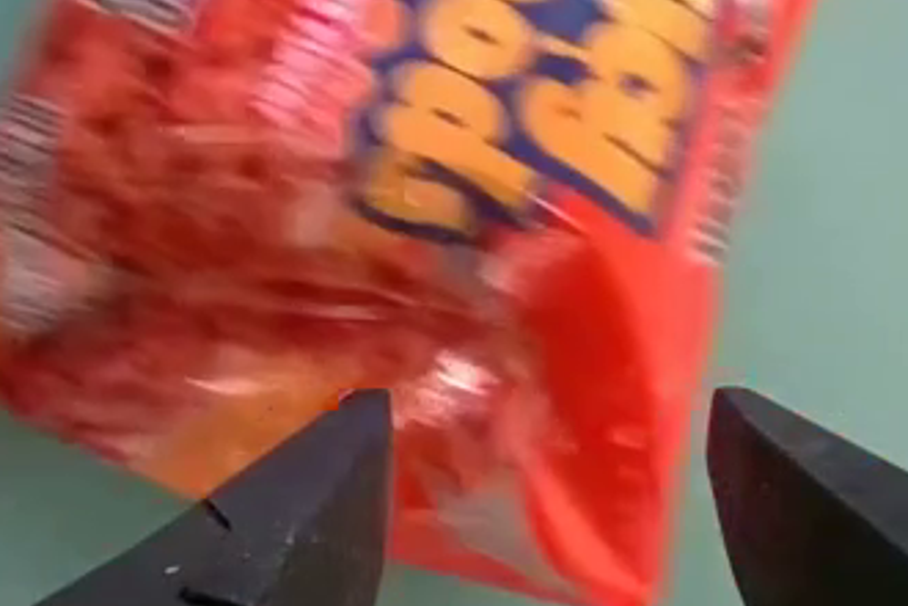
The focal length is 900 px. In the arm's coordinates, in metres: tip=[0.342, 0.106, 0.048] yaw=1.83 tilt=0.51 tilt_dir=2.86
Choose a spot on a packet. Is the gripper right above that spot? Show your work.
Packet: at (386, 106)
Spot straight below the gripper: (531, 431)
Gap right in the picture ≈ -0.022 m
Gap up in the picture ≈ 0.043 m
Picture right, in the arm's axes = (cos(yaw), sin(yaw)) = (cos(1.83), sin(1.83)) = (-0.256, 0.967)
Picture up, in the arm's axes = (-sin(yaw), cos(yaw)) = (-0.967, -0.256)
Move = gap right * picture right + gap up * picture up = -0.022 * (-0.256, 0.967) + 0.043 * (-0.967, -0.256) = (-0.036, -0.032) m
Goal = tip + move = (0.342, 0.106) + (-0.036, -0.032) = (0.306, 0.074) m
Distance to move = sqrt((-0.036)^2 + (-0.032)^2) = 0.048 m
Lined up (within 0.02 m)? 0.048 >= 0.02, so no
